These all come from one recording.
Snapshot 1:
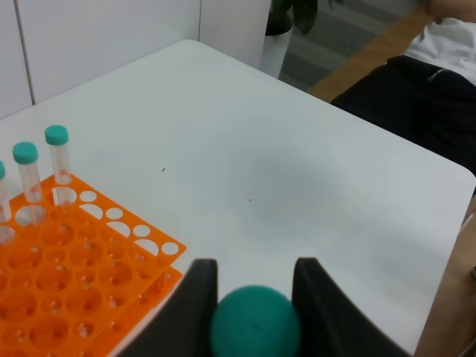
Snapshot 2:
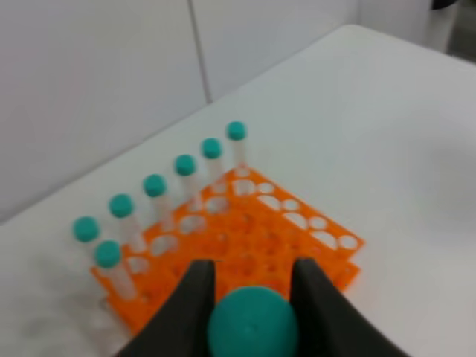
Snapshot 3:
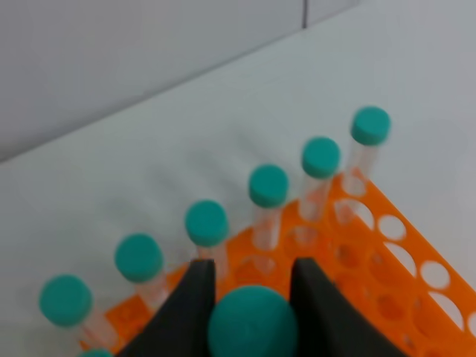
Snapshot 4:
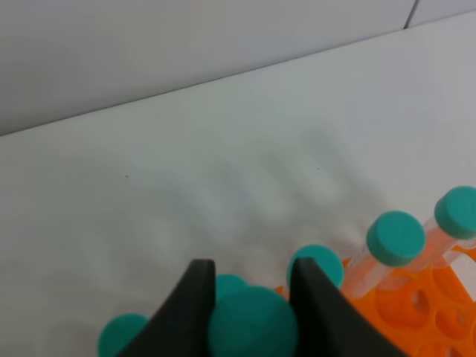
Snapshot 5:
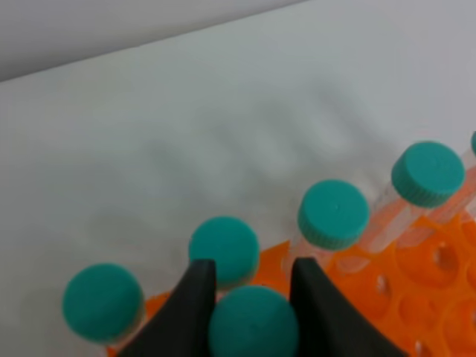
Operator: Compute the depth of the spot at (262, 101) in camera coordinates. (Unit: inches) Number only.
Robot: 12.9
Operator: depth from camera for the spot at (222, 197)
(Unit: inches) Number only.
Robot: 11.3
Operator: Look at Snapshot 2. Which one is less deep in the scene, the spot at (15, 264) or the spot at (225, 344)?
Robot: spot at (225, 344)
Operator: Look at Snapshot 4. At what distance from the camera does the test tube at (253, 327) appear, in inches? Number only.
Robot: 4.0
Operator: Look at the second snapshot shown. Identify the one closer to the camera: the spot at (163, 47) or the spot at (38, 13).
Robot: spot at (38, 13)
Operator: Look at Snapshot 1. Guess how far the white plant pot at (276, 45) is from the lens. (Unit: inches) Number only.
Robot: 59.4
